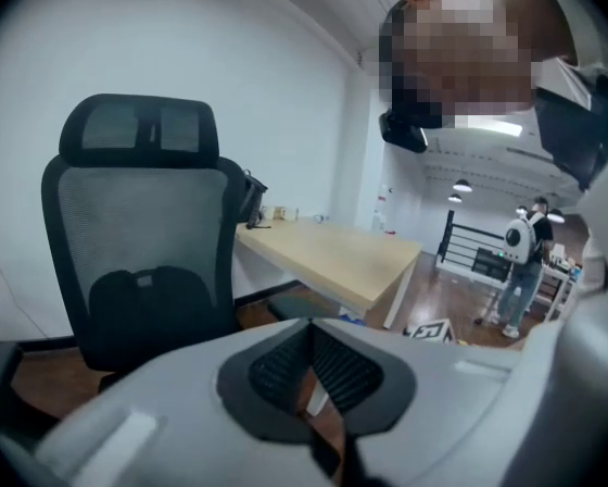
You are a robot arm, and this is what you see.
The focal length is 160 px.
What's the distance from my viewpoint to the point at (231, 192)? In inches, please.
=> 14.2
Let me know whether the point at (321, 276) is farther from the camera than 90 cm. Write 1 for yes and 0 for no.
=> 0
